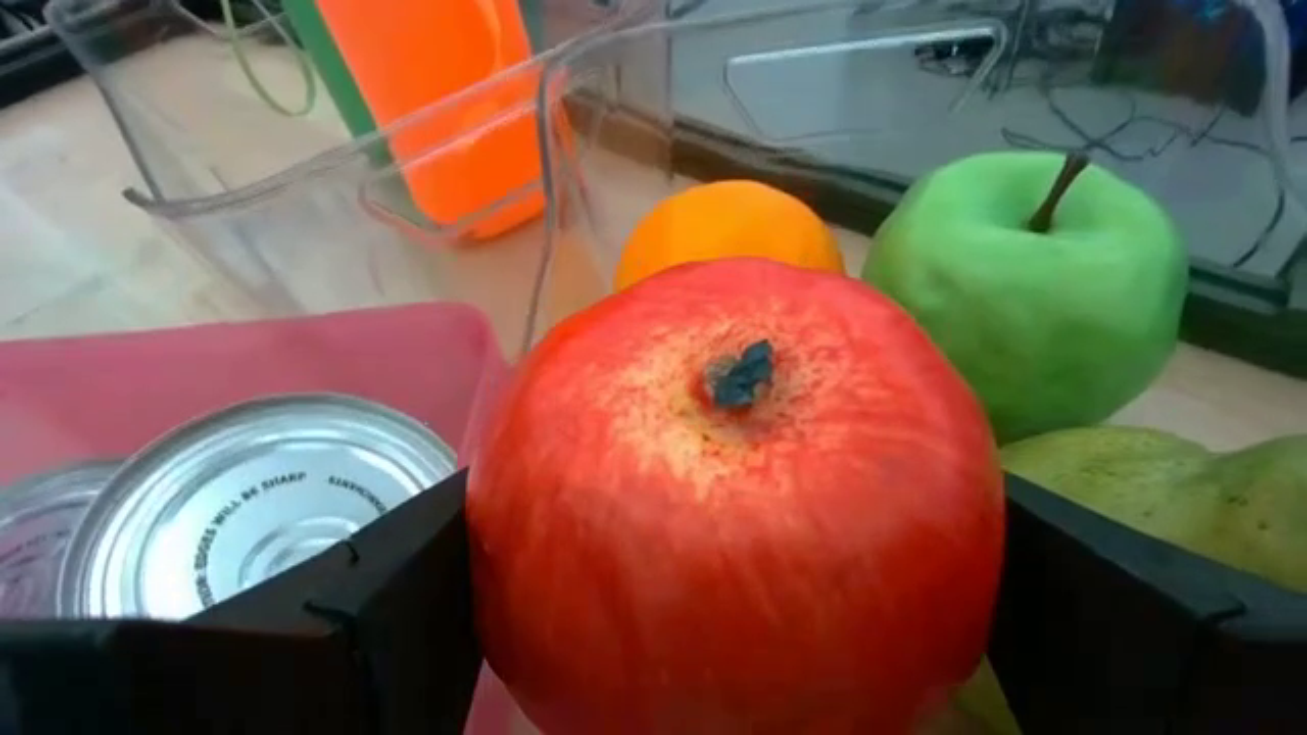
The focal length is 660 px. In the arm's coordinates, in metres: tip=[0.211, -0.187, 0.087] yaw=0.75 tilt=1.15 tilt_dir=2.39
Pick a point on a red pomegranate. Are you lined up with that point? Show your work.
Red pomegranate: at (740, 491)
Going straight down, the gripper lands at: (722, 483)
Error right in the image ≈ 0.003 m
Error up in the image ≈ -0.026 m
Image right, in the arm's axes = (cos(yaw), sin(yaw)) = (cos(0.75), sin(0.75)) = (0.732, 0.682)
Image up, in the arm's axes = (-sin(yaw), cos(yaw)) = (-0.682, 0.732)
Move = error right × image right + error up × image up = 0.003 × (0.732, 0.682) + (-0.026) × (-0.682, 0.732) = (0.020, -0.017) m
Goal = tip + move = (0.211, -0.187) + (0.020, -0.017) = (0.231, -0.204) m
Length of the move = √(0.020² + (-0.017)²) = 0.026 m
Lined up (within 0.02 m)? 0.026 ≥ 0.02, so no
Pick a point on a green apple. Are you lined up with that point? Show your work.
Green apple: at (1030, 258)
Going straight down, the gripper lands at: (722, 483)
Error right in the image ≈ 0.074 m
Error up in the image ≈ 0.060 m
Image right, in the arm's axes = (cos(yaw), sin(yaw)) = (cos(0.75), sin(0.75)) = (0.732, 0.682)
Image up, in the arm's axes = (-sin(yaw), cos(yaw)) = (-0.682, 0.732)
Move = error right × image right + error up × image up = 0.074 × (0.732, 0.682) + 0.060 × (-0.682, 0.732) = (0.013, 0.094) m
Goal = tip + move = (0.211, -0.187) + (0.013, 0.094) = (0.224, -0.093) m
Length of the move = √(0.013² + 0.094²) = 0.095 m
Lined up (within 0.02 m)? 0.095 ≥ 0.02, so no
